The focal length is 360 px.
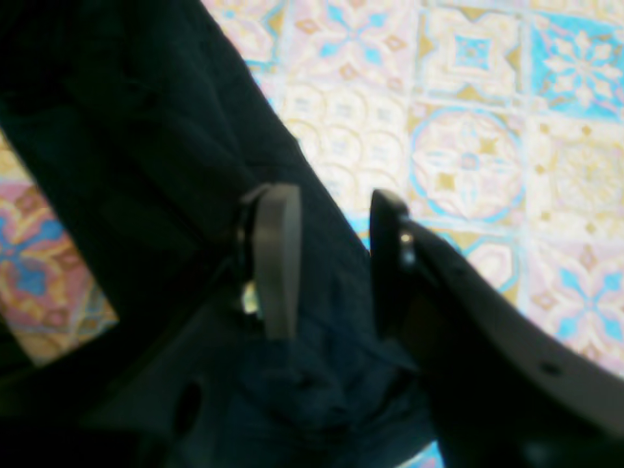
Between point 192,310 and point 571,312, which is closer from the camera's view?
point 192,310

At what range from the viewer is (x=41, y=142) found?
0.717 ft

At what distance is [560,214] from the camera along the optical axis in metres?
0.238

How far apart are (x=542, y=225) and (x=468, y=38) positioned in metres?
0.148

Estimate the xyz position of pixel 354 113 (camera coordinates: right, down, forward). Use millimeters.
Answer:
(29, -82, 242)

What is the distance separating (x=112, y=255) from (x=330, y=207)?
0.127m

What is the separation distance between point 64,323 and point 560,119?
352 millimetres

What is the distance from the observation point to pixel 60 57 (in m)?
0.222

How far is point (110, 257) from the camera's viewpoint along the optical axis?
20.3 cm

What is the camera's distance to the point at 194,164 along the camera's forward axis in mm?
193

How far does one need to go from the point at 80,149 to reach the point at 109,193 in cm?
3.8

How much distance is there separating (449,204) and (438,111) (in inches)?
2.67

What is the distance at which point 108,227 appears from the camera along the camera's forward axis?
200mm

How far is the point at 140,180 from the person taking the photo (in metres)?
0.195

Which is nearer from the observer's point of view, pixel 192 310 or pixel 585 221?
pixel 192 310

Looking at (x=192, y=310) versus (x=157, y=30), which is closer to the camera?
(x=192, y=310)

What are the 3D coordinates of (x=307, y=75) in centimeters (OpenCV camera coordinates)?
(-0.3, -10.9, 24.5)

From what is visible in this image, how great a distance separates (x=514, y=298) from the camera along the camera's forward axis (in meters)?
0.225

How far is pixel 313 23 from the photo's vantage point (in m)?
0.253

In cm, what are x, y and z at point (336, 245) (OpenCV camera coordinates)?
(1.5, 0.7, 21.4)

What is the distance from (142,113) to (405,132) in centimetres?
16.2
